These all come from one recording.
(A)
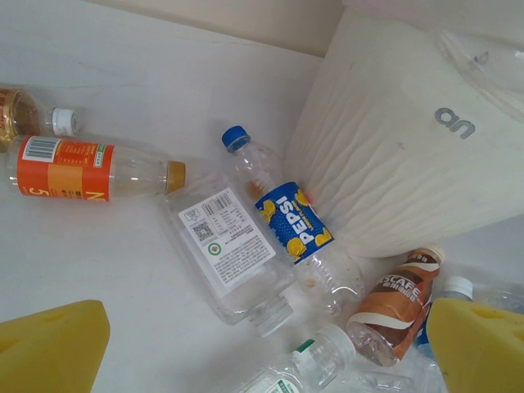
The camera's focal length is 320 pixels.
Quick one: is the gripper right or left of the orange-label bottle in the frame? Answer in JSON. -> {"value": "right"}
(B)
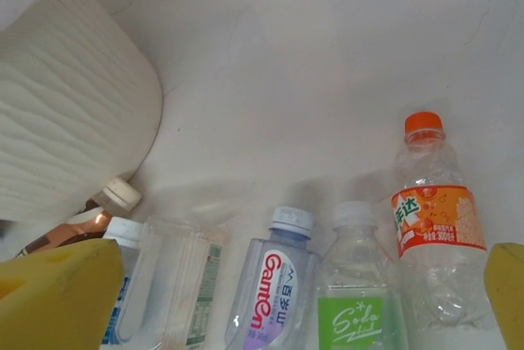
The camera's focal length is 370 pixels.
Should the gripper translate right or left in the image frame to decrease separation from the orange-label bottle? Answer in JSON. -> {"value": "right"}
